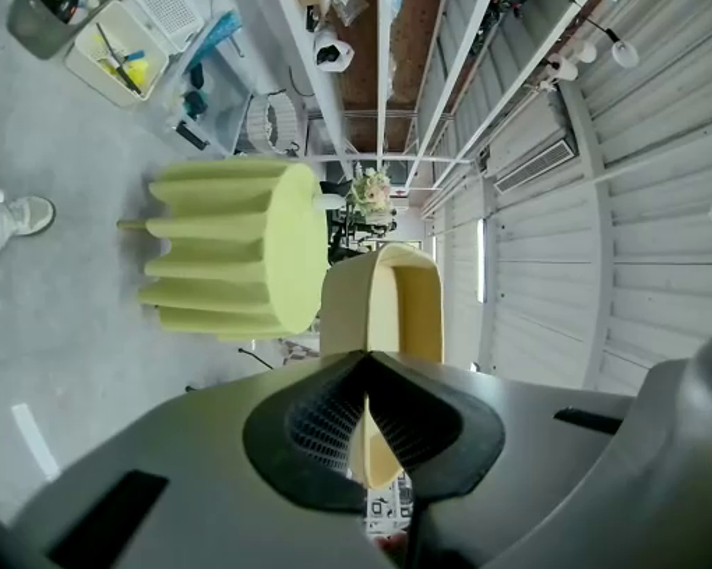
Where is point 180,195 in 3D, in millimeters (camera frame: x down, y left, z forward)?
(-241, 516, 481)

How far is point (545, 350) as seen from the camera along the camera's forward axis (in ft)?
6.740

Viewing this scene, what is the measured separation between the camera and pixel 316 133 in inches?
94.89

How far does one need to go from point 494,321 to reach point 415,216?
3544mm

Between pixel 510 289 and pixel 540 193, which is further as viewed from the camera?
pixel 510 289

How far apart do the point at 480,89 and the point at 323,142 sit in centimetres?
223.7

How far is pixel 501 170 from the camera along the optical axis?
2.345m

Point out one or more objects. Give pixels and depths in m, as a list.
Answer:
- container [395, 306]: 0.197 m

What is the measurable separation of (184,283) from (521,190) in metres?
3.667

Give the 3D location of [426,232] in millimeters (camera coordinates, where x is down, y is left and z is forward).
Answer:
(-1446, -1984, 5601)

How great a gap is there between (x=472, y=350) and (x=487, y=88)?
4002mm

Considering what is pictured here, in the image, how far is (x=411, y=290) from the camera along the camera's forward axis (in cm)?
20.0

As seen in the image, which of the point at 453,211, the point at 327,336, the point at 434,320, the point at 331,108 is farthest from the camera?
the point at 453,211

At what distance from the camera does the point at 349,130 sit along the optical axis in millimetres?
2495

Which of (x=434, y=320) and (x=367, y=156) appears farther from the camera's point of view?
(x=367, y=156)

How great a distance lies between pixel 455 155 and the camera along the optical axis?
2.041 meters

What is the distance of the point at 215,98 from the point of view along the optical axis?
827 mm

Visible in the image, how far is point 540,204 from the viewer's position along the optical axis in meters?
2.010
